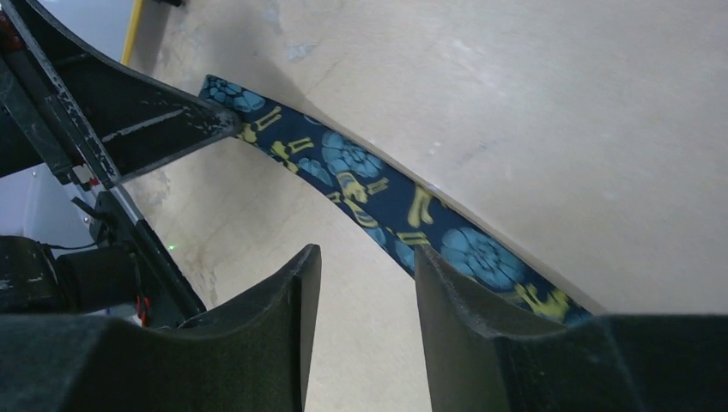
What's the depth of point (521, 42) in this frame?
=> ~7.1in.
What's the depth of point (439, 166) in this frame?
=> ~8.3in.
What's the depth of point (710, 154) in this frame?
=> ~5.8in.
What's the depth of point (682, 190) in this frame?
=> ~6.1in.
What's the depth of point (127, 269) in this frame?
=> ~14.7in.
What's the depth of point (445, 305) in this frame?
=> ~3.4in.
